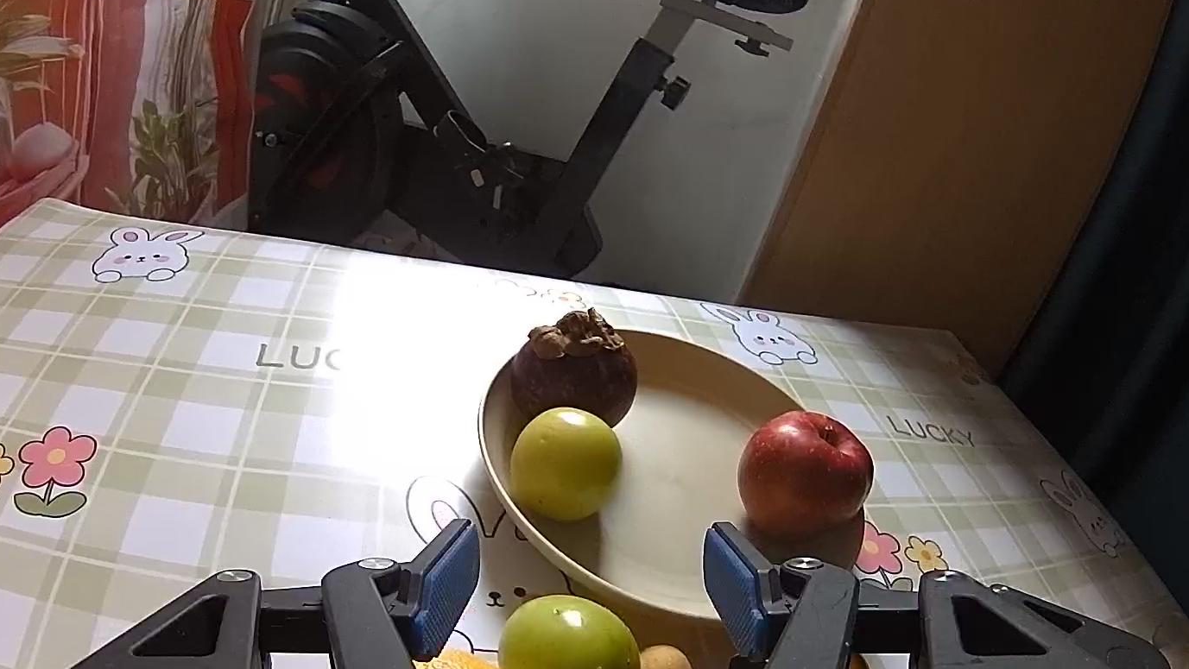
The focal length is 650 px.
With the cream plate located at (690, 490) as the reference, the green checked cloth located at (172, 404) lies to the left in the picture.
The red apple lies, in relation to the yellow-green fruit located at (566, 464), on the right side of it in the image.
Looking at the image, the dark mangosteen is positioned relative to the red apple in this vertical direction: up.
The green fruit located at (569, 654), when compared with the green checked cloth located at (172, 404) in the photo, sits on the right.
